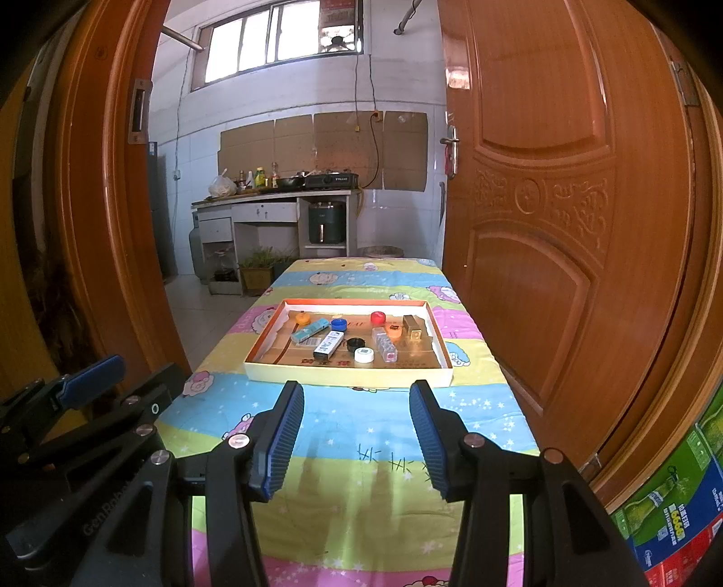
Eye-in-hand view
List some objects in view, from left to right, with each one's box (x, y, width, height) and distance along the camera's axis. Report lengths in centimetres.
shallow cardboard box: [244, 298, 209, 91], 36.6 cm
orange bottle cap: [295, 312, 16, 14], 54.7 cm
black gas stove: [304, 172, 54, 18], 154.1 cm
blue bottle cap: [331, 318, 16, 13], 51.6 cm
black bottle cap: [347, 338, 19, 16], 45.6 cm
white bottle cap: [354, 347, 20, 16], 42.1 cm
red bottle cap: [371, 311, 15, 15], 54.3 cm
clear plastic container: [381, 343, 17, 20], 41.8 cm
orange bottle cap: [385, 324, 17, 17], 49.0 cm
brown small box: [403, 315, 19, 26], 48.4 cm

